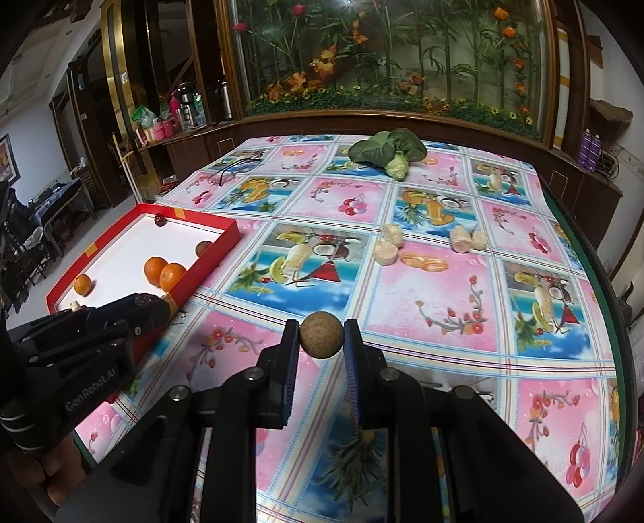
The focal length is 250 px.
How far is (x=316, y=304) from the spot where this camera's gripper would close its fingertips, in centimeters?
9.4

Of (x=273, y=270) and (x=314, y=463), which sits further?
(x=273, y=270)

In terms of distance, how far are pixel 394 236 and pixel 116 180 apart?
4.073 meters

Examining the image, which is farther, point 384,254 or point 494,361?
point 384,254

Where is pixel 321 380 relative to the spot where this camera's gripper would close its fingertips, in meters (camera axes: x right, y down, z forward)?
(0.001, 0.049, 0.041)

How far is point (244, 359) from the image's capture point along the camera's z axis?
18.7 cm

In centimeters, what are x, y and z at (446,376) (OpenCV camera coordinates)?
(9.7, 8.5, 15.7)

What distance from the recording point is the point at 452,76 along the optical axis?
834 millimetres

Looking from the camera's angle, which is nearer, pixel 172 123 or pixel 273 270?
pixel 273 270

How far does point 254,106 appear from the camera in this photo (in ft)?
4.108

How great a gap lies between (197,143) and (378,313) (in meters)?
1.589

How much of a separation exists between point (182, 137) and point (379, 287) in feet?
5.440

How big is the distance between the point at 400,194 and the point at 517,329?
0.261 m

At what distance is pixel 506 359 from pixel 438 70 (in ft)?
4.365

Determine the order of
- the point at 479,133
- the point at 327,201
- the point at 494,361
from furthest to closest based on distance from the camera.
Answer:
the point at 479,133
the point at 327,201
the point at 494,361

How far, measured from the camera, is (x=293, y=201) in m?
0.368

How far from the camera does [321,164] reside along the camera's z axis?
471 mm

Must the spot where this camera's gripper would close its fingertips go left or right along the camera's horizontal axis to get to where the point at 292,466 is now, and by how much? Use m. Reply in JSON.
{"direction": "left", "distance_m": 0.019}

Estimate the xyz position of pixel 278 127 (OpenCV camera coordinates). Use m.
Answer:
(-0.228, -0.779, 1.234)

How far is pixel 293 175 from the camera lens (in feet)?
1.458

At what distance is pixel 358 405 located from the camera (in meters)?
0.065

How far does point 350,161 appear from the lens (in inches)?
18.52

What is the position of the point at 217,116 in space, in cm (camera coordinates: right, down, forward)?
(-68.0, -99.8, 134.3)

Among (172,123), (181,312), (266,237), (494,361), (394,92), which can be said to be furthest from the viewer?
(172,123)

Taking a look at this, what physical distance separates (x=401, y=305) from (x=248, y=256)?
0.584 feet

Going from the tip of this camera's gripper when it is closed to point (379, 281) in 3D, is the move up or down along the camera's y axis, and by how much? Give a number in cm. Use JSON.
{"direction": "up", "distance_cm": 2.1}

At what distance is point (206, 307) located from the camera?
231 millimetres
